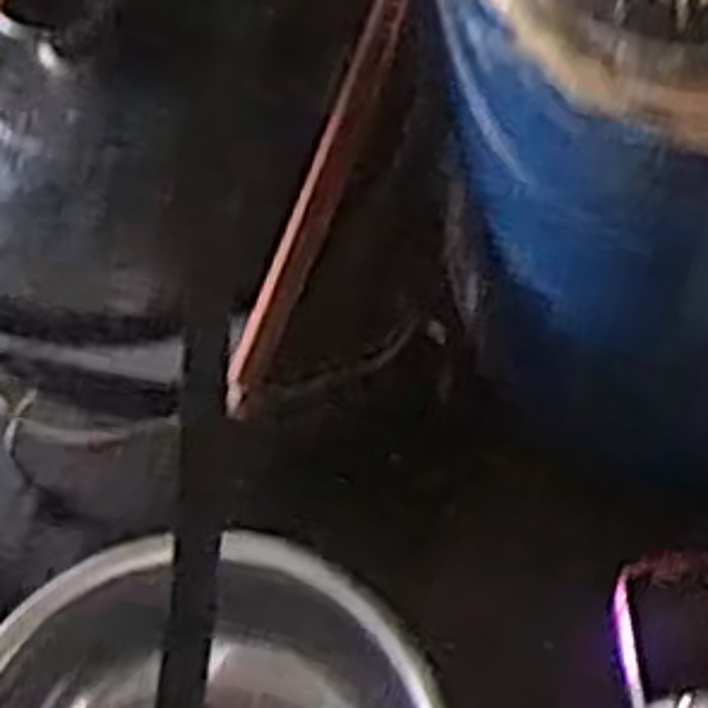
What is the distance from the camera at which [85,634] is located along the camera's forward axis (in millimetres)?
590

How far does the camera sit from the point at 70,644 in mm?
586

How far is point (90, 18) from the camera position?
0.526 metres

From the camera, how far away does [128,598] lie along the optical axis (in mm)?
598

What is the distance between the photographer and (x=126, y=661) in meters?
0.600

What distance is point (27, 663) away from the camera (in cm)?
57.6

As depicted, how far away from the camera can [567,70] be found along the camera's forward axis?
39.2 cm

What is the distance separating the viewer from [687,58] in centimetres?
38.7
